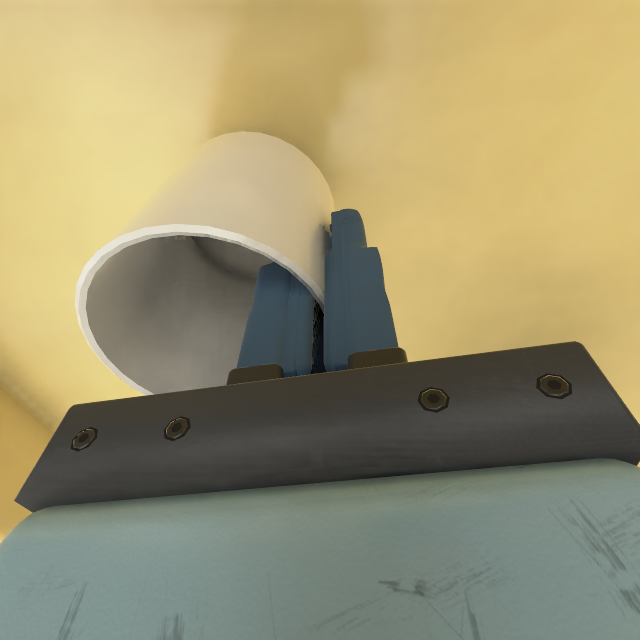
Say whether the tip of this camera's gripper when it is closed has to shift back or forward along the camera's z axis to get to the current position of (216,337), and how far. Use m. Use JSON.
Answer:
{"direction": "forward", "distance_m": 0.020}

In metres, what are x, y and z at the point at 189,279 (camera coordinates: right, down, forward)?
(-0.061, -0.019, 0.181)

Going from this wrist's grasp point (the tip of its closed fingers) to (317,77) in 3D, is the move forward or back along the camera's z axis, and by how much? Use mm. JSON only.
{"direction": "forward", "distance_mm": 39}

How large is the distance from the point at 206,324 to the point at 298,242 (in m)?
0.08

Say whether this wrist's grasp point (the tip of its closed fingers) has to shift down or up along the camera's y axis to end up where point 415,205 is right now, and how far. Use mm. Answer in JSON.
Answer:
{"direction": "up", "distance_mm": 40}

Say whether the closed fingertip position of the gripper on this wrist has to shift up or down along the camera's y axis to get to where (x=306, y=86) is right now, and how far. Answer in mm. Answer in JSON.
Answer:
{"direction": "up", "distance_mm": 87}

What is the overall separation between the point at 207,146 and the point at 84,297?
3.08 inches

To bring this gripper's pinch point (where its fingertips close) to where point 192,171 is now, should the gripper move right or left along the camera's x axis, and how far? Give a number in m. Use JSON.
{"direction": "left", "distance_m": 0.044}

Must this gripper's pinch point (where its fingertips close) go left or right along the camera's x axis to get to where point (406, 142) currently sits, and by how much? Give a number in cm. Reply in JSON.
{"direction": "right", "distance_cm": 4.4}

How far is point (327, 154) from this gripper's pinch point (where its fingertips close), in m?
0.09

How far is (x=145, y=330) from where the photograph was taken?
0.15 metres

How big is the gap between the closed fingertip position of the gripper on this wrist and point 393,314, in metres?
0.15

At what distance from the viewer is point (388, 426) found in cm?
5.9

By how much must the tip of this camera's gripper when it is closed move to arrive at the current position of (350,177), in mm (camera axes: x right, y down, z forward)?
(15, -53, 71)

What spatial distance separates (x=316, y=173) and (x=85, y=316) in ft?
0.34

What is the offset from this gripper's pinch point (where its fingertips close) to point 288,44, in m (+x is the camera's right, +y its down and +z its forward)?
(-0.017, -0.100, 0.031)

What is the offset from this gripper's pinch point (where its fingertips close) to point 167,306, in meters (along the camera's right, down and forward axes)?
(-0.066, 0.023, 0.011)

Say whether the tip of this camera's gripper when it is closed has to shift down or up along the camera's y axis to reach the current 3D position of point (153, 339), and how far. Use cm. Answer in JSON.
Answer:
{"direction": "down", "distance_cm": 3.6}

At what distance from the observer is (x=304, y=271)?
0.337 ft

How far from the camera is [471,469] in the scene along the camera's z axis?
2.14 inches
